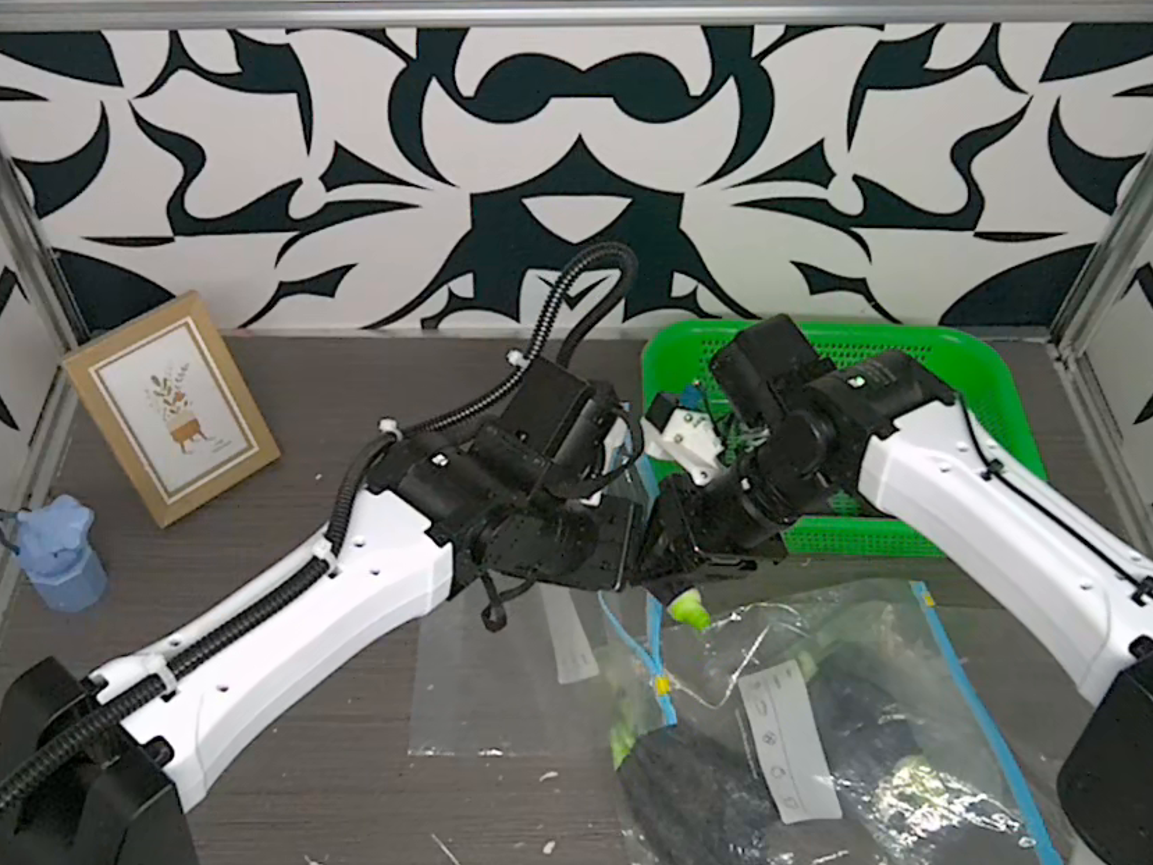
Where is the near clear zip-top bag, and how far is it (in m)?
(822, 741), 0.846 m
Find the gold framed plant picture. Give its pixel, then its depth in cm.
(167, 391), 103.5 cm
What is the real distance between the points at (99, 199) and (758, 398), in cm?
77.0
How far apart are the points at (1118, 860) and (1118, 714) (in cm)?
9.4
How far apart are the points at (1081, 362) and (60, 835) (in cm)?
121.7
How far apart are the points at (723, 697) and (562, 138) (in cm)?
57.1
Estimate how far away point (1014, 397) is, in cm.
105.5
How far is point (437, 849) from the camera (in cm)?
87.0
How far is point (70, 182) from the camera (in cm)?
110.3
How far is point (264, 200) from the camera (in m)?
1.13
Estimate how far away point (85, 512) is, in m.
0.84
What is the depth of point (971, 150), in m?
1.09
